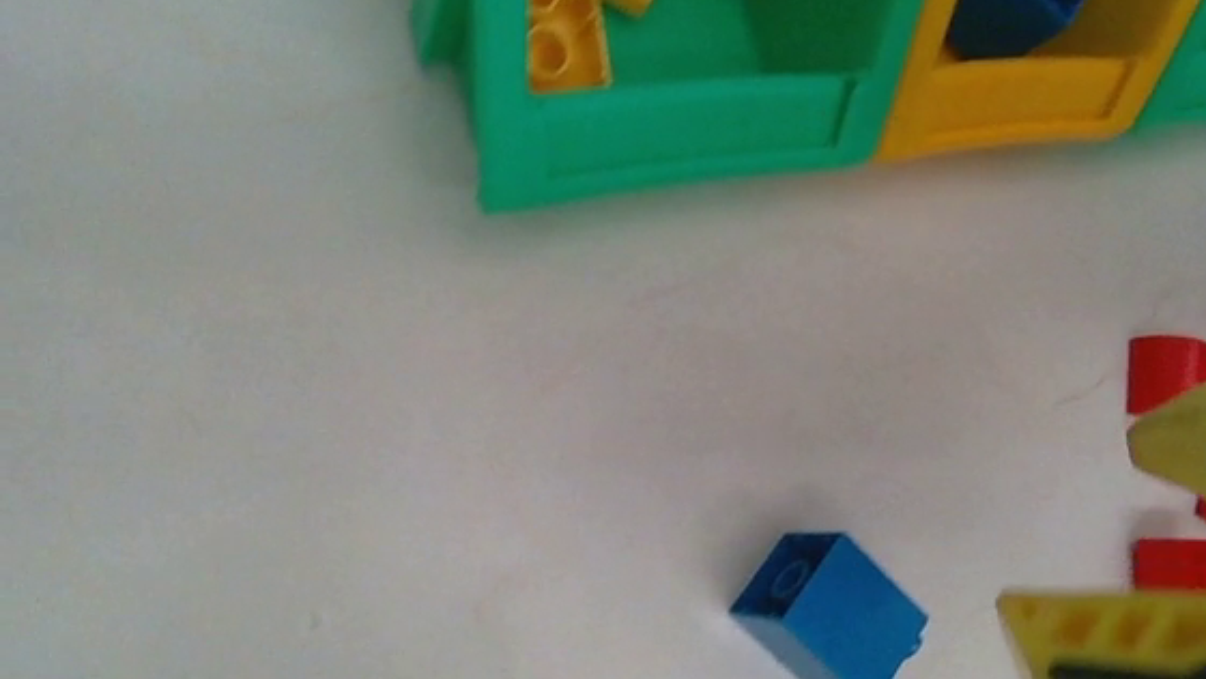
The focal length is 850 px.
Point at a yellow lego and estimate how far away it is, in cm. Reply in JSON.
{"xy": [566, 44], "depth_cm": 22.3}
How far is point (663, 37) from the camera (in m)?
0.26
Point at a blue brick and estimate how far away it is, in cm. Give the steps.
Position in the image: (820, 602)
Endpoints: (768, 557), (896, 672)
Size in pixels = sqrt((896 - 768)^2 + (672 - 557)^2) = 172 px
Real size: about 4.9 cm
Depth = focal length * real size / size in pixels = 850 * 4.9 / 172 = 24.2 cm
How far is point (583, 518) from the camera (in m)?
0.24
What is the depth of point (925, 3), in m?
0.22
